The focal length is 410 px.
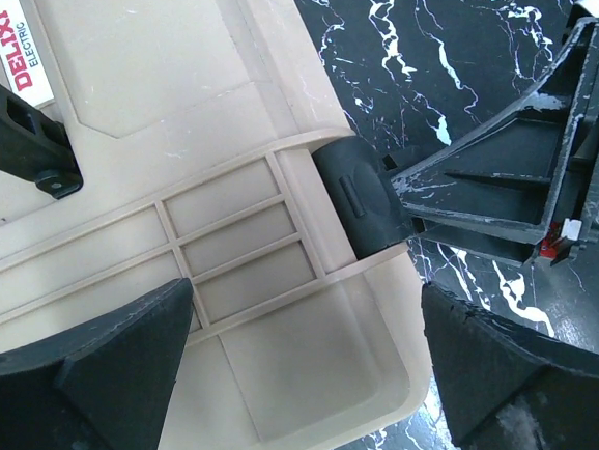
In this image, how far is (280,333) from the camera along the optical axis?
149mm

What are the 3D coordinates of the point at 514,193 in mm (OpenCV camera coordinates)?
(99, -15, 183)

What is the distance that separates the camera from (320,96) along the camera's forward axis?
0.641ft

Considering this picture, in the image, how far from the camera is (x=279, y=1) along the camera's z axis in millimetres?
205

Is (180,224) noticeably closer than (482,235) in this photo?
Yes

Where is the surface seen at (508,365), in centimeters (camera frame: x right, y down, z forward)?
(4.3, 2.9, 8.1)

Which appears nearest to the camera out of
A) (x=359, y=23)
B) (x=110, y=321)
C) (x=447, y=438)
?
(x=110, y=321)

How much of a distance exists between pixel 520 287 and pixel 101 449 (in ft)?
1.179

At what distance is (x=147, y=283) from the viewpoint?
15.5 centimetres

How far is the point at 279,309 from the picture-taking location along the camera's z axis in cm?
15.0

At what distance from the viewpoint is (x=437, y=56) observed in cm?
39.0

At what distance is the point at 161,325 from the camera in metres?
0.121

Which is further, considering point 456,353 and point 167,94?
point 167,94

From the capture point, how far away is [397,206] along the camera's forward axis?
0.585 feet

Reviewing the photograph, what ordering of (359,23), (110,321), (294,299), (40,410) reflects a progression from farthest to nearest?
(359,23)
(294,299)
(110,321)
(40,410)

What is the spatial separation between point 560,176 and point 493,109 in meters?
0.247

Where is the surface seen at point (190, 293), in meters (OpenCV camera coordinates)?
(-0.040, 0.025, 0.147)

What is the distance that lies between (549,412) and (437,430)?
1.055 feet

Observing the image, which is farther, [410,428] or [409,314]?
[410,428]

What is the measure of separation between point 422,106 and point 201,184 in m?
0.291

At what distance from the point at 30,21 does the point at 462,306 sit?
0.676 feet

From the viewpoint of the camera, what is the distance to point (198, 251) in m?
0.155

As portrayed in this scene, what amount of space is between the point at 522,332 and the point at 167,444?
5.10 inches
